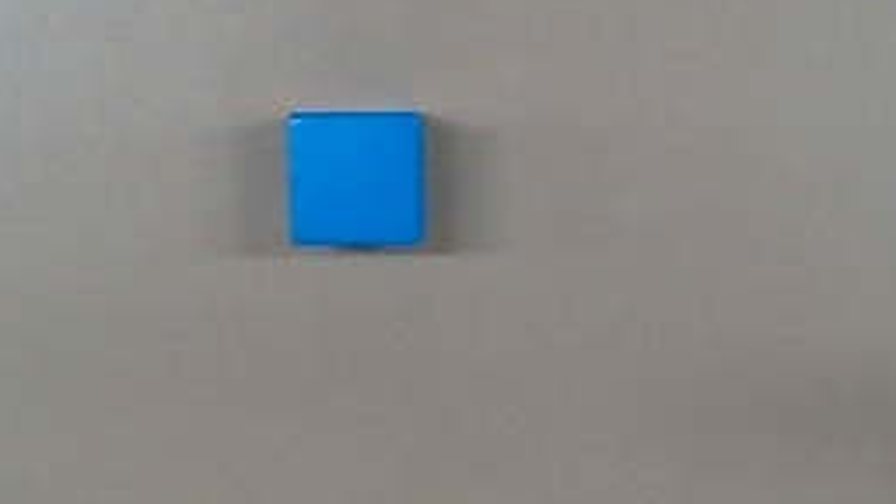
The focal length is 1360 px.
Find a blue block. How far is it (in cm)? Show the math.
Location: (351, 162)
Endpoints: (288, 180), (421, 180)
Apparent span = 421 − 288 = 133 px
Real span ≈ 5.0 cm
Depth = focal length × real span / apparent span = 1360 × 5.0 / 133 = 51.1 cm
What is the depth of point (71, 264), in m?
0.563
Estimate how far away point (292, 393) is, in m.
0.571
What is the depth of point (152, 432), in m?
0.573
